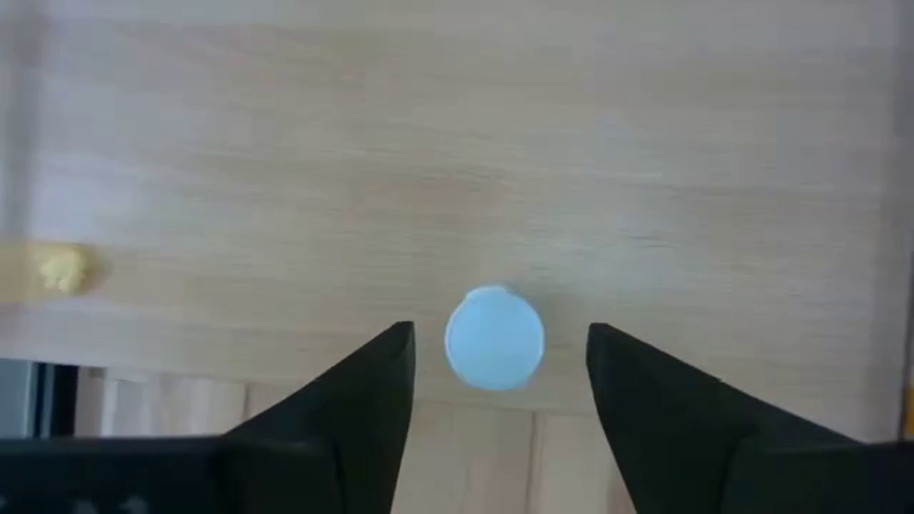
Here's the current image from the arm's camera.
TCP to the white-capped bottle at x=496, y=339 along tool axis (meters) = 0.010
